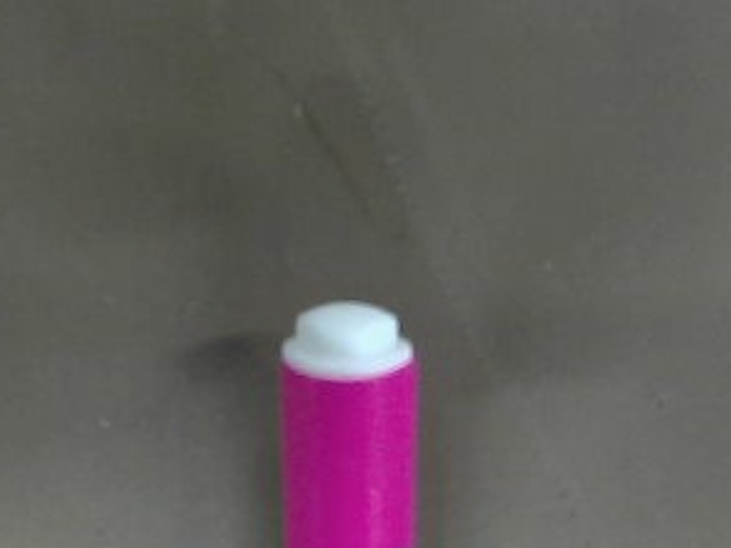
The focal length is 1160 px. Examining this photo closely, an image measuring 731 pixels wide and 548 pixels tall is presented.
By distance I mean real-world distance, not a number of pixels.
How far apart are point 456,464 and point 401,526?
0.054 feet

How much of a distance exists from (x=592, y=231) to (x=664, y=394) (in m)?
0.02

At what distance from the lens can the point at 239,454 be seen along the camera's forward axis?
0.519 ft

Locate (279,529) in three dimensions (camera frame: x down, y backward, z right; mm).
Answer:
(36, -161, -12)

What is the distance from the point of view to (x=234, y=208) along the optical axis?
0.15 m

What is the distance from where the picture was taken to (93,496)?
0.16 m

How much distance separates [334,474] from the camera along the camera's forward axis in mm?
141

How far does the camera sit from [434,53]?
147mm

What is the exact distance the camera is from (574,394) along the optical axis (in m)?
0.16

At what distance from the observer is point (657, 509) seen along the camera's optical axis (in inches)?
6.38

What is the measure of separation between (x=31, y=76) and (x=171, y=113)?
0.73 inches

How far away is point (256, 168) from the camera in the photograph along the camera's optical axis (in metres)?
0.15

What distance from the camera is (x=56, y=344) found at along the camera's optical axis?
0.15 m

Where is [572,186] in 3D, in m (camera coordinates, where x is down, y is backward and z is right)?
(-0.011, -0.152, 0.026)

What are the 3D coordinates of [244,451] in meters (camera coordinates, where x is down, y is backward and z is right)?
(0.024, -0.158, -0.017)

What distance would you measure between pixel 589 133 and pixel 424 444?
0.05 meters

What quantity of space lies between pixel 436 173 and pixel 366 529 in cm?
4.6

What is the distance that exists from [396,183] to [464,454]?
1.51 inches
